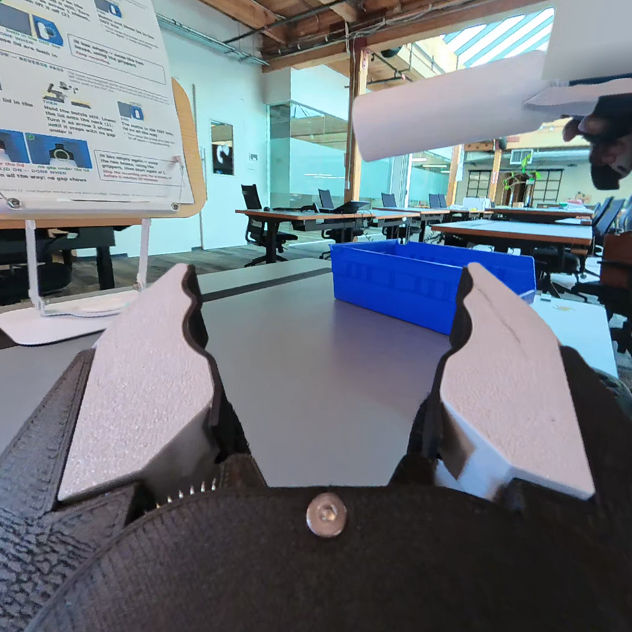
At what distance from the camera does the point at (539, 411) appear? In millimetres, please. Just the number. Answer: 68
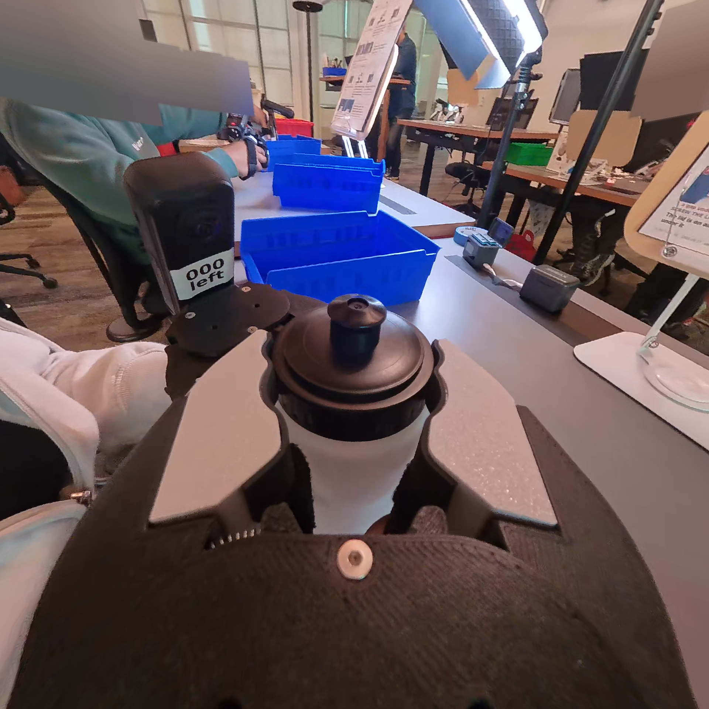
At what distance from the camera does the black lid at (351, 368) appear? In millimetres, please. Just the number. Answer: 109
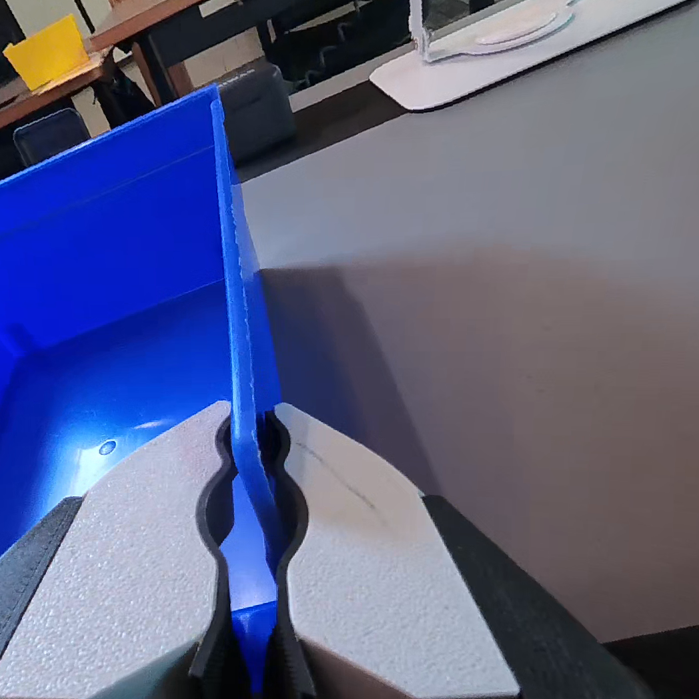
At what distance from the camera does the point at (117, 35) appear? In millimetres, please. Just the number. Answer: 1496
